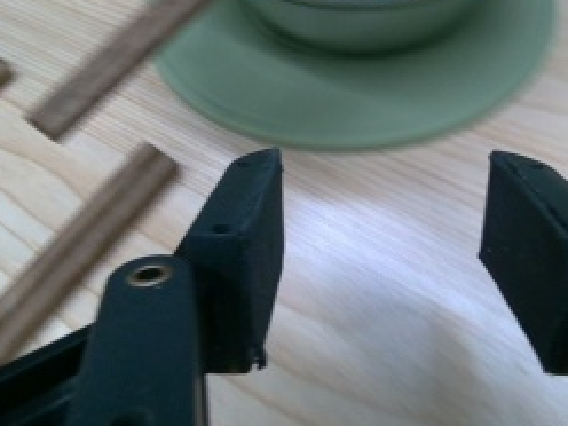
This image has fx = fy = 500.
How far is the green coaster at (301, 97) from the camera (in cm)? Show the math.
Real size ≈ 13.4 cm
Edge pixels: (168, 84), (548, 45)
Size in the image = √((548 − 168)² + (84 − 45)²) = 382 px
Distance from the camera = focal length × real size / size in the image = 500 × 13.4 / 382 = 17.5 cm
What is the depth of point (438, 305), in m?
0.13
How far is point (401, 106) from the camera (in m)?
0.16
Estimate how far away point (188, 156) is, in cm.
15.9
